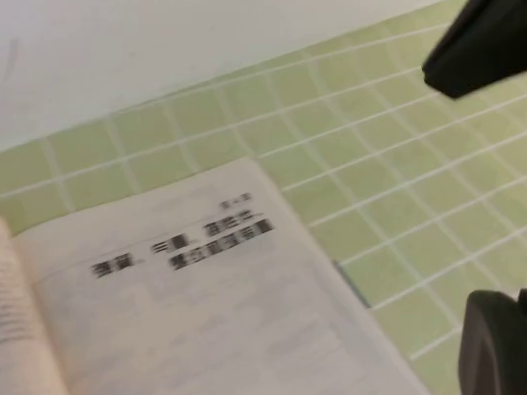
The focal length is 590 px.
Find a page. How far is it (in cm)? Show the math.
Position in the image: (188, 295)
Endpoints: (64, 374), (344, 283)
Apparent size = √((344 − 64)² + (374 − 283)²) = 294 px
Real size ≈ 20.4 cm
Distance = focal length × real size ÷ apparent size = 590 × 20.4 ÷ 294 = 40.9 cm
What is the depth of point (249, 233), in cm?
46.7
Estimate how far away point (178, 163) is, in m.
0.52
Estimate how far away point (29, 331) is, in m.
0.36
